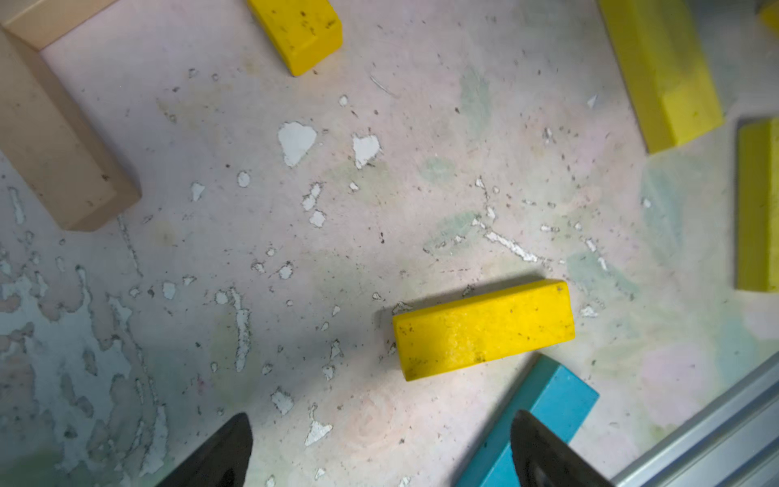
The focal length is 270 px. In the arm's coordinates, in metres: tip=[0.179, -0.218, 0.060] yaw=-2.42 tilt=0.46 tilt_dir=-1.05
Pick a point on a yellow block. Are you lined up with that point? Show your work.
Yellow block: at (461, 333)
Spot straight below the gripper: (371, 361)
Offset right in the image ≈ 0.042 m
Offset up in the image ≈ 0.016 m
Image right, in the arm's axes = (cos(yaw), sin(yaw)) = (cos(-2.42), sin(-2.42)) = (-0.751, -0.661)
Image up, in the arm's axes = (-sin(yaw), cos(yaw)) = (0.661, -0.751)
Move = offset right * image right + offset up * image up = 0.042 * (-0.751, -0.661) + 0.016 * (0.661, -0.751) = (-0.021, -0.040) m
Goal = tip + move = (0.179, -0.218) + (-0.021, -0.040) = (0.158, -0.258) m
Distance to move = sqrt((-0.021)^2 + (-0.040)^2) = 0.045 m
Lined up (within 0.02 m)? 0.045 >= 0.02, so no
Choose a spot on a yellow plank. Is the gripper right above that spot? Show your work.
Yellow plank: at (301, 24)
Spot straight below the gripper: (371, 361)
Offset right in the image ≈ -0.031 m
Offset up in the image ≈ 0.147 m
Image right, in the arm's axes = (cos(yaw), sin(yaw)) = (cos(-2.42), sin(-2.42)) = (-0.751, -0.661)
Image up, in the arm's axes = (-sin(yaw), cos(yaw)) = (0.661, -0.751)
Move = offset right * image right + offset up * image up = -0.031 * (-0.751, -0.661) + 0.147 * (0.661, -0.751) = (0.120, -0.090) m
Goal = tip + move = (0.179, -0.218) + (0.120, -0.090) = (0.299, -0.308) m
Distance to move = sqrt(0.120^2 + (-0.090)^2) = 0.150 m
Lined up (within 0.02 m)? 0.150 >= 0.02, so no
